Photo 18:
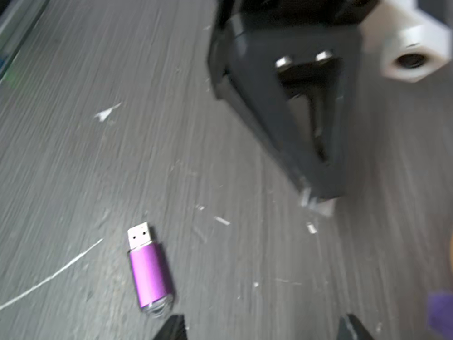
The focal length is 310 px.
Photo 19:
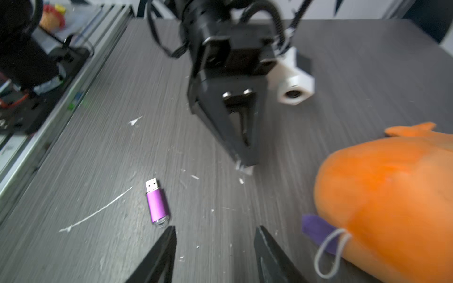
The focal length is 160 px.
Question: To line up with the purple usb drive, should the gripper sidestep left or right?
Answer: left

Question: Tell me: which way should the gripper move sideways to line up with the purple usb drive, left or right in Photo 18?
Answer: left

